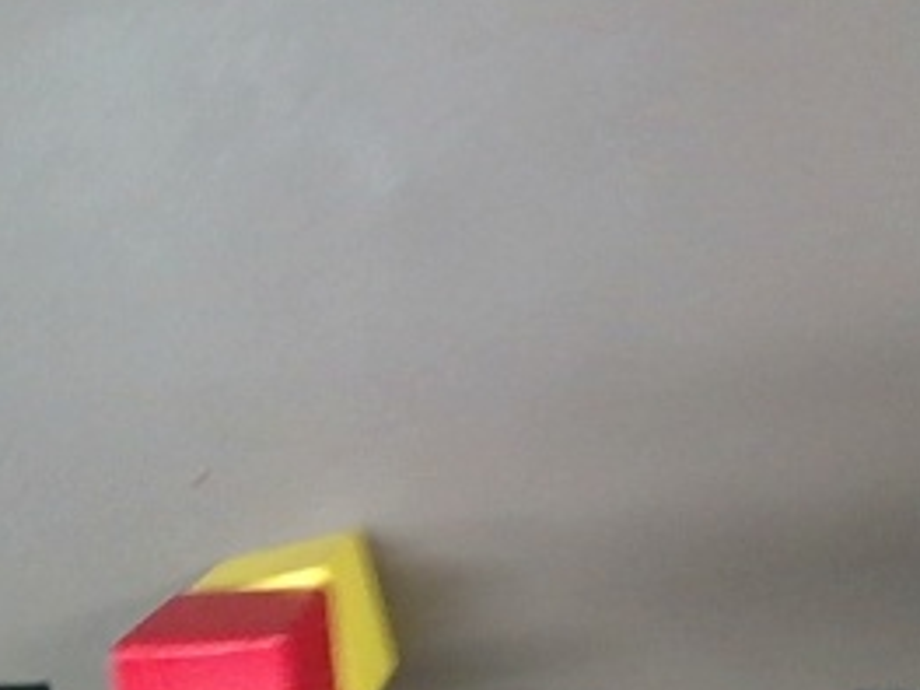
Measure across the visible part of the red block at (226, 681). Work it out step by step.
Real span ≈ 5.7 cm
Opposite edges: (113, 681), (334, 681)
Span in the image = 334 − 113 = 221 px
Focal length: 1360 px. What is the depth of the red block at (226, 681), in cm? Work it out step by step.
Depth = focal length × real span ÷ span in the image = 1360 × 5.7 ÷ 221 = 35.1 cm
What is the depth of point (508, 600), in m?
0.444
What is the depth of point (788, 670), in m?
0.438
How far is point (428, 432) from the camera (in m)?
0.443
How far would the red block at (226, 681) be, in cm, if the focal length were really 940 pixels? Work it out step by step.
Depth = focal length × real span ÷ span in the image = 940 × 5.7 ÷ 221 = 24.2 cm
